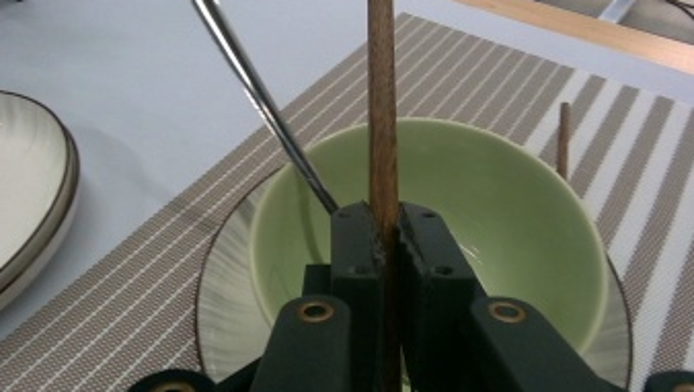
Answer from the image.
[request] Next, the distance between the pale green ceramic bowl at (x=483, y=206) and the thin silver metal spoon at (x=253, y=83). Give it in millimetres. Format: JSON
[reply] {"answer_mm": 112}
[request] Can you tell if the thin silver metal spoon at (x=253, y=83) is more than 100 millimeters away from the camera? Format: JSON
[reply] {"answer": true}
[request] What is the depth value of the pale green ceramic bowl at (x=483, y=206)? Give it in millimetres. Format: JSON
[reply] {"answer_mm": 200}
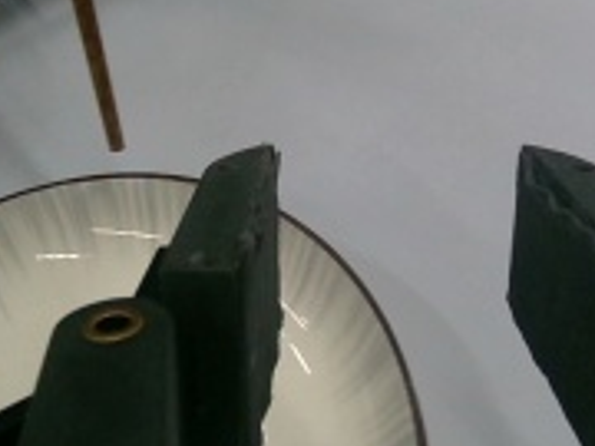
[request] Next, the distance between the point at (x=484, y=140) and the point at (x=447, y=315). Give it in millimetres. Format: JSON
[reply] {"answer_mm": 77}
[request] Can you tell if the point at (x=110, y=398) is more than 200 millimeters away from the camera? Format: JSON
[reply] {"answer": false}
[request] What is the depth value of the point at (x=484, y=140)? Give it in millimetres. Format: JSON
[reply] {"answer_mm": 273}
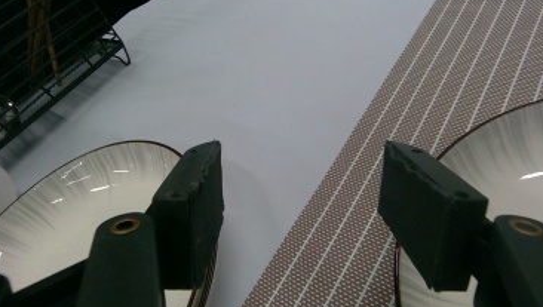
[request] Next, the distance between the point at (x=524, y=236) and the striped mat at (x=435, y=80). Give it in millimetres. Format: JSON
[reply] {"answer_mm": 181}
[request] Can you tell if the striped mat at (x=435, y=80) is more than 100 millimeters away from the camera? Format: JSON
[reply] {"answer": true}
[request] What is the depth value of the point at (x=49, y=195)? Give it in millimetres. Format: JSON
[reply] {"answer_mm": 233}
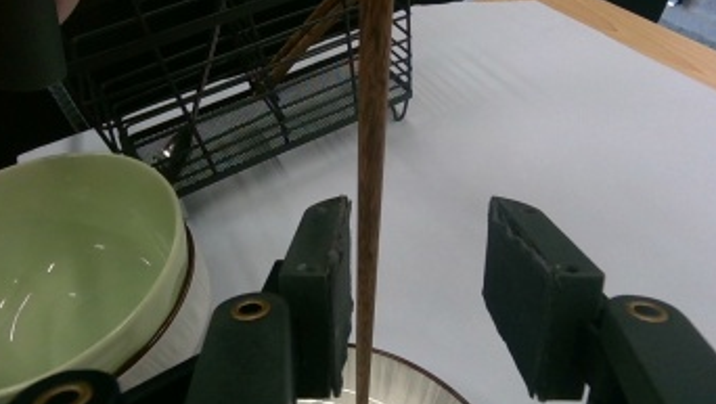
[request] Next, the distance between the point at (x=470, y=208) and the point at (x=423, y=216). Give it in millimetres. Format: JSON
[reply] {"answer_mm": 31}
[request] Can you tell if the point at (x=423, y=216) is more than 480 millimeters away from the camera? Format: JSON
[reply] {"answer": false}
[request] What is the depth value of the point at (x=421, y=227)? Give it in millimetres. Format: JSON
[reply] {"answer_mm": 292}
